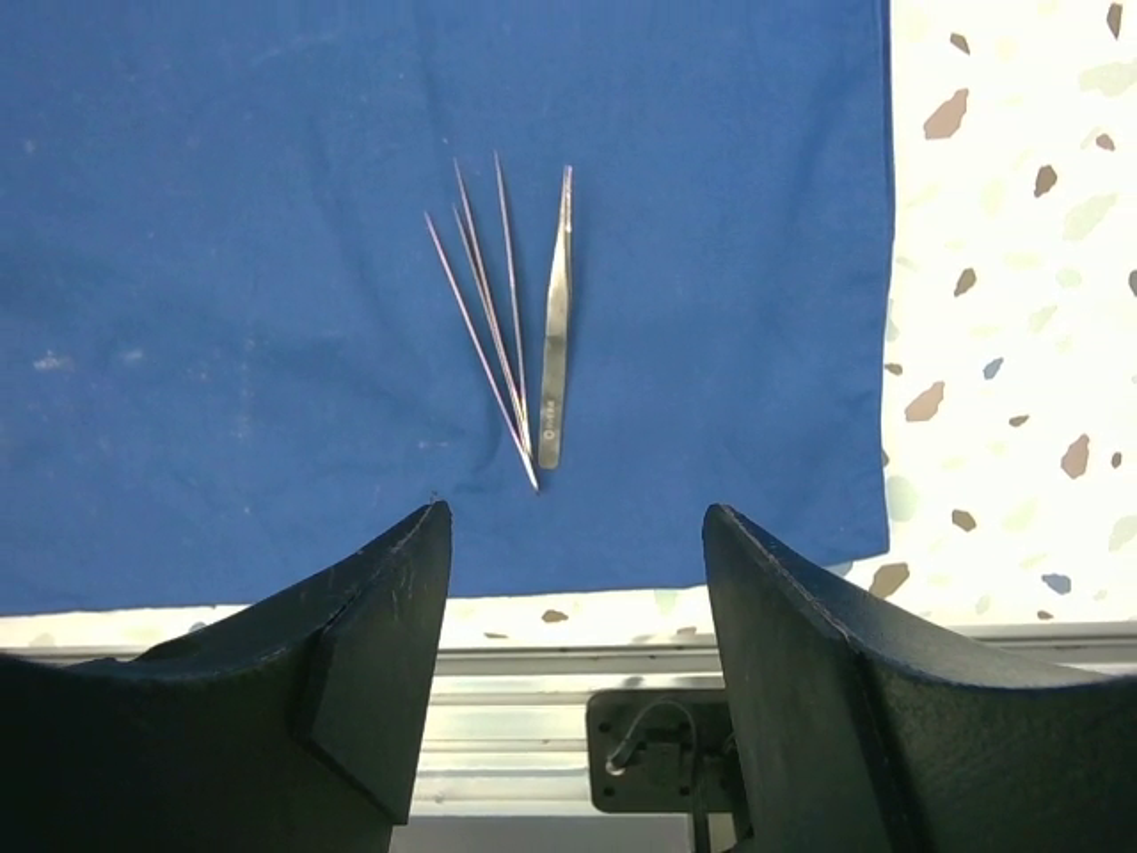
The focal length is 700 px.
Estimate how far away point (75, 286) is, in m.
0.313
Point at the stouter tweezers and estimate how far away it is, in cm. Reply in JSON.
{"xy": [558, 302], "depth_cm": 30.3}
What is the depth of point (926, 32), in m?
0.273
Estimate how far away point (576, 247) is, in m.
0.299
